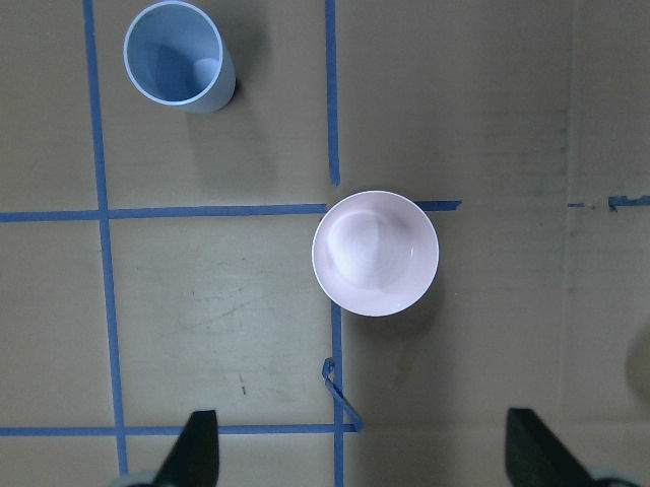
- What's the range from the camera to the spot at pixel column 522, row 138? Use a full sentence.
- The spot at pixel column 522, row 138 is at a depth of 0.470 m.
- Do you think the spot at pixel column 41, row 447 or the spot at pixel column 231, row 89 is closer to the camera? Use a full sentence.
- Comparing the spot at pixel column 41, row 447 and the spot at pixel column 231, row 89, the smaller distance from the camera belongs to the spot at pixel column 231, row 89.
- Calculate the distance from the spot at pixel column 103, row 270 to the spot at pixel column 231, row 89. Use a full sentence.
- The actual distance between the spot at pixel column 103, row 270 and the spot at pixel column 231, row 89 is close to 0.232 m.
